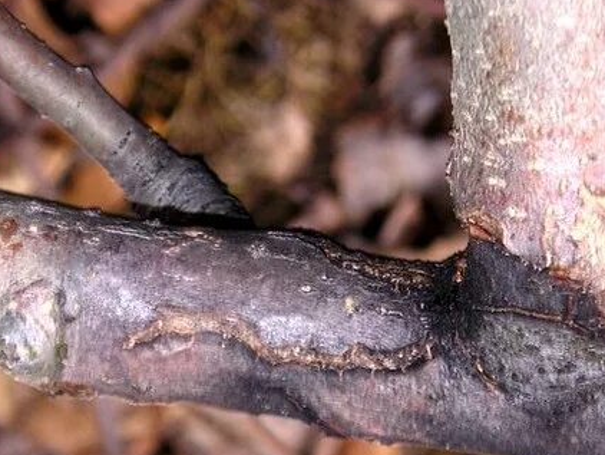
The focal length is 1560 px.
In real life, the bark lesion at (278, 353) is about 4.3 cm long.
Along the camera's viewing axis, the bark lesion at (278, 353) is 22.0 cm out.
